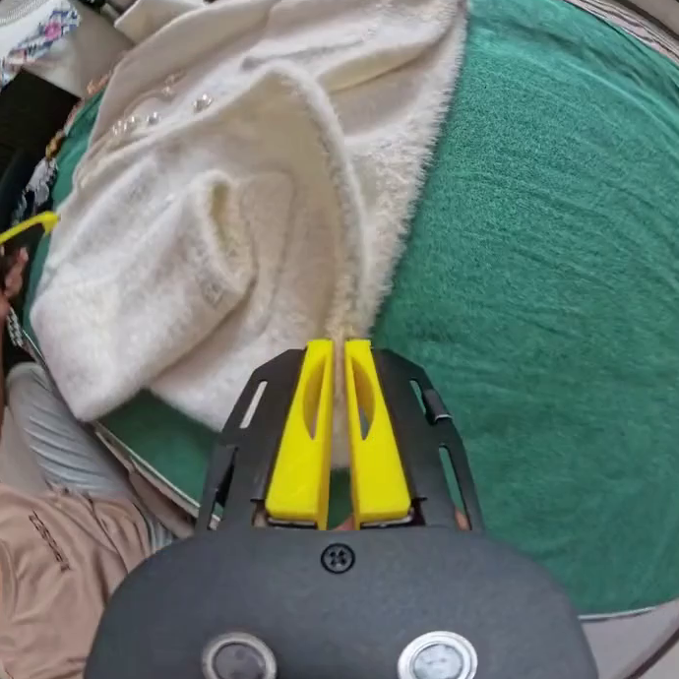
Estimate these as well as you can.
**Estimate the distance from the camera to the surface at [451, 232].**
7.9 inches

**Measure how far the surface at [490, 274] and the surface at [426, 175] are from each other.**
3.9 inches

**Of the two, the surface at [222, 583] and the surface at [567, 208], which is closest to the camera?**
the surface at [222, 583]

